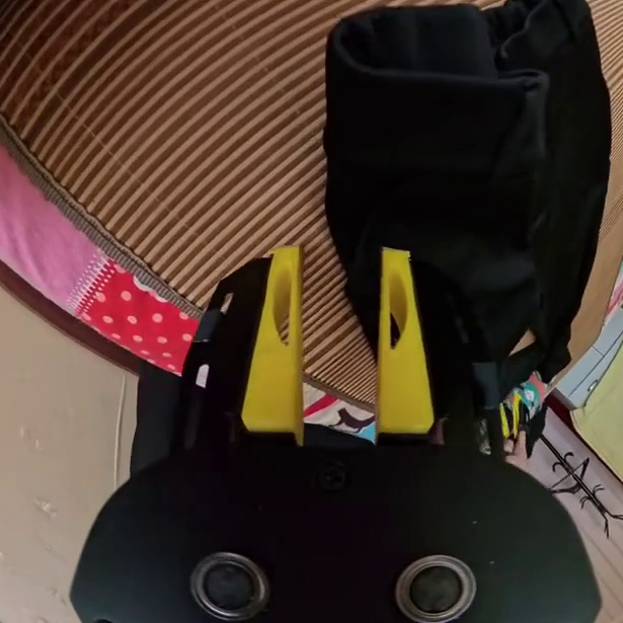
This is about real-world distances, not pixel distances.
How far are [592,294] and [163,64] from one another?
0.867m

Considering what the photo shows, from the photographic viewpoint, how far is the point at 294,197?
0.520 feet

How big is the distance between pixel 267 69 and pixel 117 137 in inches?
3.38

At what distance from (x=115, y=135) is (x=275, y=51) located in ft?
0.303

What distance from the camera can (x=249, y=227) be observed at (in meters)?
0.163

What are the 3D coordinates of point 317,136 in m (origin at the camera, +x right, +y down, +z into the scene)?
(0.002, -0.096, 0.138)

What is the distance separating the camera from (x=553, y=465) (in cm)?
144.2

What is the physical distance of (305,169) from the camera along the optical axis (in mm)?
149

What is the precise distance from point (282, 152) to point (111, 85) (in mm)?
100

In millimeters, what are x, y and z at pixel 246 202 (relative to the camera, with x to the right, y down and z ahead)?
(-38, -61, 153)

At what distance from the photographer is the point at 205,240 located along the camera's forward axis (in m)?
0.161

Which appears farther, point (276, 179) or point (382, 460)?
point (276, 179)

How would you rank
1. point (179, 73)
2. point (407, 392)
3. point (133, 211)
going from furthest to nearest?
point (133, 211)
point (179, 73)
point (407, 392)

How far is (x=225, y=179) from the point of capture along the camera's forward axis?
5.56 inches

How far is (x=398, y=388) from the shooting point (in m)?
0.073

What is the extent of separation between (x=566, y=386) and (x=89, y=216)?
2.299 meters

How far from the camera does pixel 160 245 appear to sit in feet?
0.508

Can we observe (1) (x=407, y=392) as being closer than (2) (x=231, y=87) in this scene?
Yes

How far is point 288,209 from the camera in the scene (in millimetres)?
162

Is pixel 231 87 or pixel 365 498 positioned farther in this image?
pixel 231 87

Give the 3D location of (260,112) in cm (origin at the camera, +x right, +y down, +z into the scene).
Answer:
(-2.9, -10.0, 12.2)

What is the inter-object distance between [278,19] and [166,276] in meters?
0.159

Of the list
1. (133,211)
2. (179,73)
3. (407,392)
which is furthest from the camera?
(133,211)
